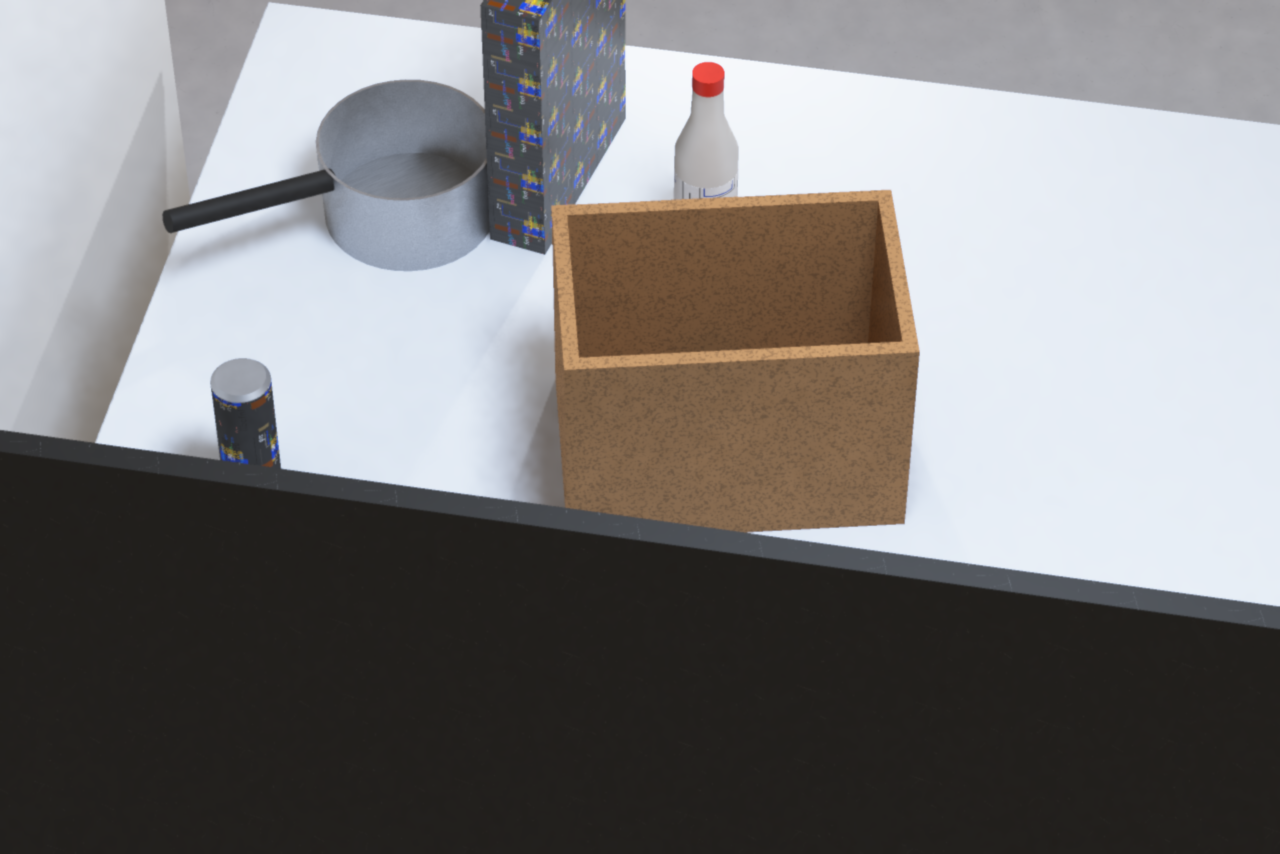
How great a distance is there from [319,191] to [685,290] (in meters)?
0.38

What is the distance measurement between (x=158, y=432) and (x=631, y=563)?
875mm

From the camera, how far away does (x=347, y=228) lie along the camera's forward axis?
10.688ft

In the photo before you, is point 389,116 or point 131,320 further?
point 131,320

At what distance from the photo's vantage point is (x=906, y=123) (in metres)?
3.42

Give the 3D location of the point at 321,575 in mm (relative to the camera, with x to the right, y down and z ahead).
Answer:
(-226, 106, 2445)

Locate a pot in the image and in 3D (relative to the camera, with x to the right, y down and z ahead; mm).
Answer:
[385, 178], at (-248, -242, 3354)

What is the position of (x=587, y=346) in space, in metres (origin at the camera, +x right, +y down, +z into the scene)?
(-0.048, -0.073, 3.129)

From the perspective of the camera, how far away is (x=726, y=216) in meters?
3.02

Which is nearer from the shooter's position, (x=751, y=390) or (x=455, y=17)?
(x=751, y=390)

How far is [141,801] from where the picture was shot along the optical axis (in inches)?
105.94

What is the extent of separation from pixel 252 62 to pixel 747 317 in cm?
66.3

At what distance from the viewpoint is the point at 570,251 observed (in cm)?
304.0

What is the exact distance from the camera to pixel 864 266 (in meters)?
3.08

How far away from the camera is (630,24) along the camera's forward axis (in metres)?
4.77

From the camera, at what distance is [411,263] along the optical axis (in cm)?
326.4

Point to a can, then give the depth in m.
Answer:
(245,413), 2.989 m

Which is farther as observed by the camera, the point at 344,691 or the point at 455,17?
the point at 455,17

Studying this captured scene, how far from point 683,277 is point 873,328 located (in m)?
0.18
